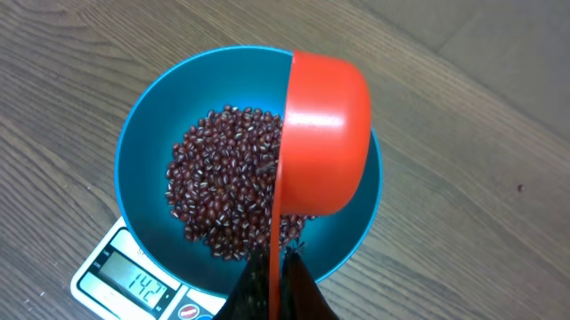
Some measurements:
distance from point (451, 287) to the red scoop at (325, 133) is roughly 26.9 centimetres
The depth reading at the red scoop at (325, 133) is 9.9 centimetres.
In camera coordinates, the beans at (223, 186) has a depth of 21.7 centimetres.
